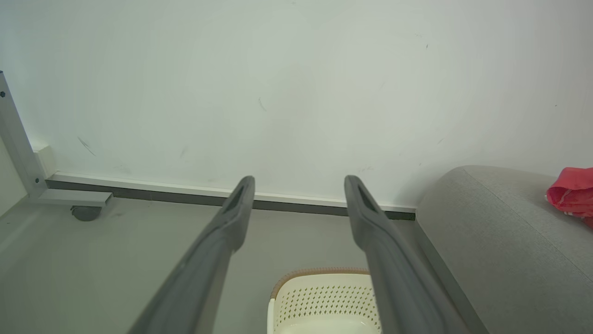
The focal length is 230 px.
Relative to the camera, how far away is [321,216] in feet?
2.559

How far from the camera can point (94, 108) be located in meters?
0.526

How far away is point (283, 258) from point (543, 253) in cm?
54.9

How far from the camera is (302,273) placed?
1.402 ft

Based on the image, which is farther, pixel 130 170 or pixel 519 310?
pixel 130 170

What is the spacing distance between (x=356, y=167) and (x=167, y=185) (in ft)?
1.856

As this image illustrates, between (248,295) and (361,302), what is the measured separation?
0.250m

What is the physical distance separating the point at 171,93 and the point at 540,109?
1.101 m

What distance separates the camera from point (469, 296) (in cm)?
50.2

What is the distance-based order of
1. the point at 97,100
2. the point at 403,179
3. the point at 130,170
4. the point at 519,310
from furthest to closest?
1. the point at 403,179
2. the point at 130,170
3. the point at 97,100
4. the point at 519,310

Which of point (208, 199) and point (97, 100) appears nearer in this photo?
point (97, 100)

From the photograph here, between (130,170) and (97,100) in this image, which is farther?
(130,170)

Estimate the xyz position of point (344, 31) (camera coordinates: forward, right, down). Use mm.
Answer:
(518, 113, -298)

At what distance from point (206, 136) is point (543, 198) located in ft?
2.700

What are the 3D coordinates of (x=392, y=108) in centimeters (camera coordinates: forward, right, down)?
(62.9, 27.1, -14.4)

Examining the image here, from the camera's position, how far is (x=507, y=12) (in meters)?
0.536

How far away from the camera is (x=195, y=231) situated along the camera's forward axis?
0.616 meters

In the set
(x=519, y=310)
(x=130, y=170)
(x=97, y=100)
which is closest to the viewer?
(x=519, y=310)

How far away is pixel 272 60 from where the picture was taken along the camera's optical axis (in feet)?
1.739

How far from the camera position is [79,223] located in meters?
0.552

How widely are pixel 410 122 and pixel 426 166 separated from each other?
0.616ft

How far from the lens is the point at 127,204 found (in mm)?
636

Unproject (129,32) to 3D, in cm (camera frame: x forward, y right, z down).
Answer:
(46.4, -35.3, -27.3)
